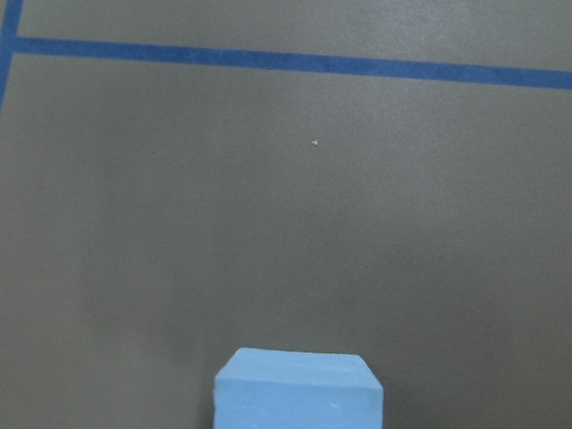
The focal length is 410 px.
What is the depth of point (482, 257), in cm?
20.6
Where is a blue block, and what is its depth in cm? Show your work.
Pixel: (266, 389)
Opposite edges: (214, 388), (382, 388)
Size in the image = 382 - 214 = 168 px
Real size ≈ 5.8 cm
Distance from the camera = focal length * real size / size in the image = 410 * 5.8 / 168 = 14.2 cm
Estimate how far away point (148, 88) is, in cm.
22.7
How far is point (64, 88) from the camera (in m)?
0.229
